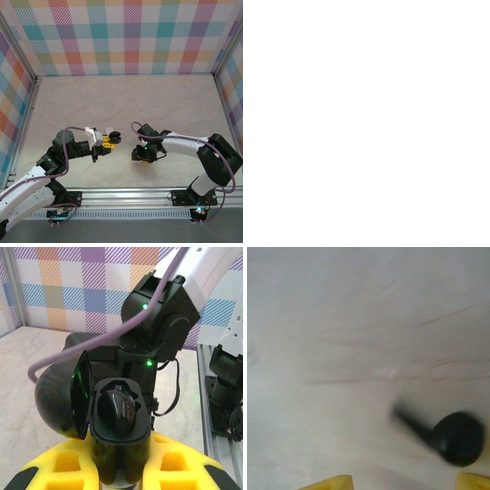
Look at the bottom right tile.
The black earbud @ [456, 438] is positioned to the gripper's right.
